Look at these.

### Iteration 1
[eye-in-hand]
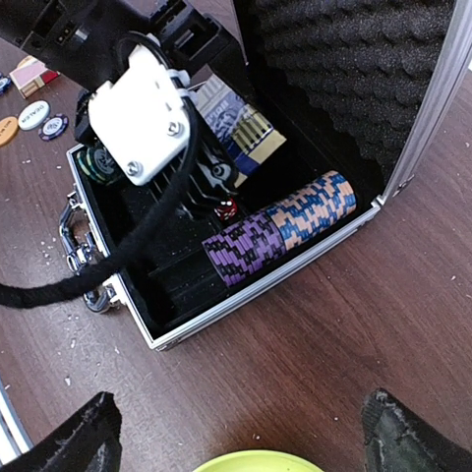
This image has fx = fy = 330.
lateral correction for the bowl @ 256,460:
right 0.5 inches

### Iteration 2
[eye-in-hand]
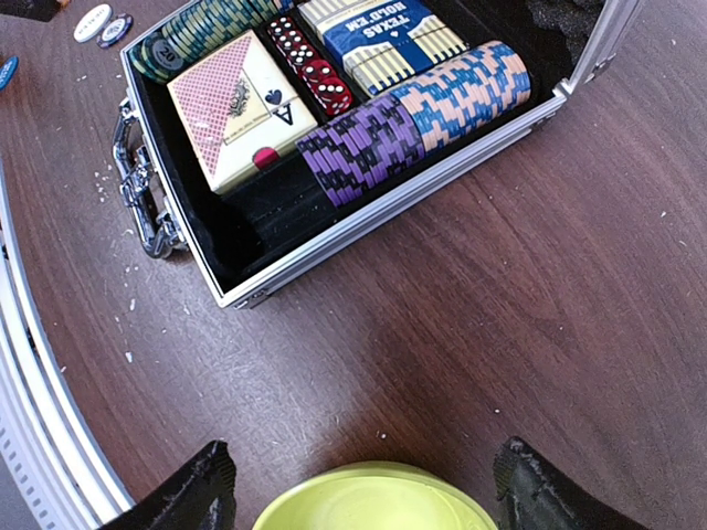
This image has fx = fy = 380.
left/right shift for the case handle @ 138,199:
left 5.4 inches
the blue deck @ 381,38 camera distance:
7.3 inches

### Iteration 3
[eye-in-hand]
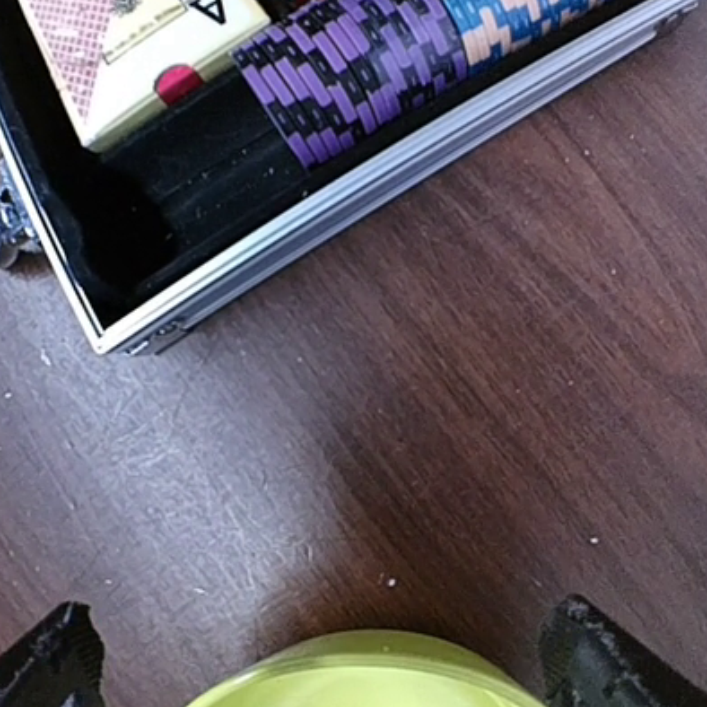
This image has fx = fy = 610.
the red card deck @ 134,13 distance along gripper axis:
4.8 inches

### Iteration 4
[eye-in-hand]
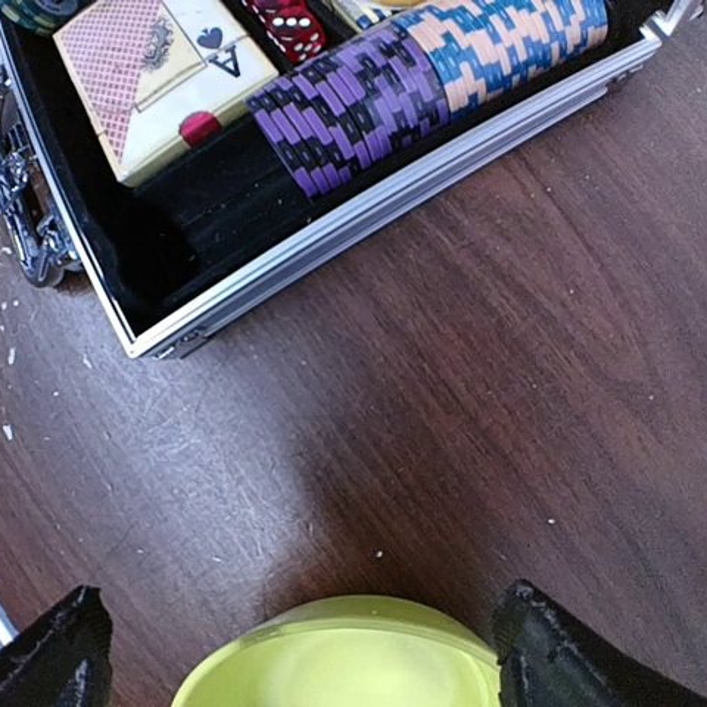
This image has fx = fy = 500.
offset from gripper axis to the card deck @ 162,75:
left 1.9 inches / up 4.5 inches

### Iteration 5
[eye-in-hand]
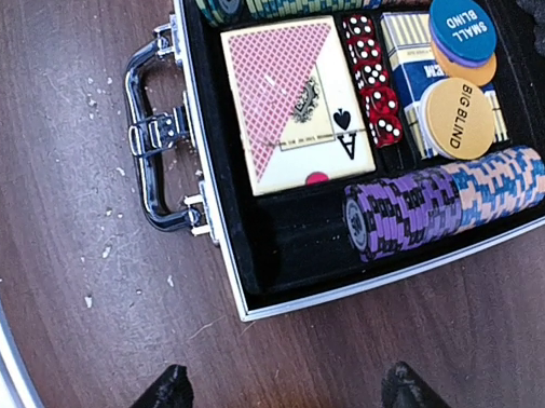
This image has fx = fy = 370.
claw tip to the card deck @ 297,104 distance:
5.2 inches

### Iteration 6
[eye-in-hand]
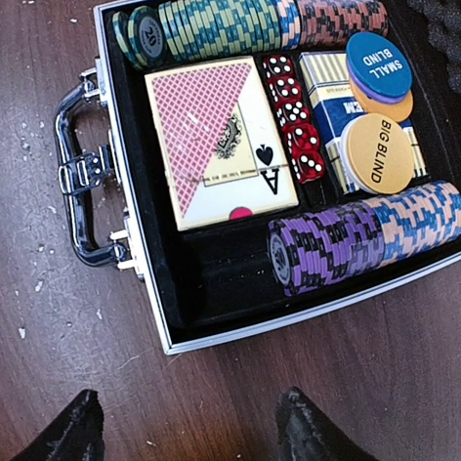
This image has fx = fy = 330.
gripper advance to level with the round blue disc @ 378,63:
5.0 inches
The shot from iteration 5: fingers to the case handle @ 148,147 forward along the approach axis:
4.6 inches
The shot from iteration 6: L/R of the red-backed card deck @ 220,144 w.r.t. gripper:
right
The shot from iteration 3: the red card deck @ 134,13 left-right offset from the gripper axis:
left 2.2 inches
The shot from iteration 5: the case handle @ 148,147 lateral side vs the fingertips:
left
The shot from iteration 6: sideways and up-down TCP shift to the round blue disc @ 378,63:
right 4.6 inches / up 4.5 inches
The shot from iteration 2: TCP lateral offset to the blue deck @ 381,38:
right 0.4 inches
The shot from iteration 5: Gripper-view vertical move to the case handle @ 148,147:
up
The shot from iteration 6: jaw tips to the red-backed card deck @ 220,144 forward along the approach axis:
4.2 inches
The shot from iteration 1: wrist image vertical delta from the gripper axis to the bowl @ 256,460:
down 4.9 inches
